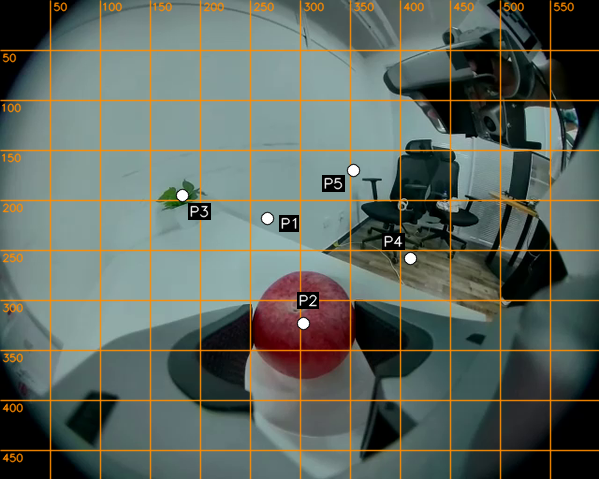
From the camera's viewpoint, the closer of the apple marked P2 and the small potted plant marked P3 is the apple.
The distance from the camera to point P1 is 0.9 m.
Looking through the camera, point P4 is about 1.3 m away.
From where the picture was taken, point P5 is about 1.5 m away.
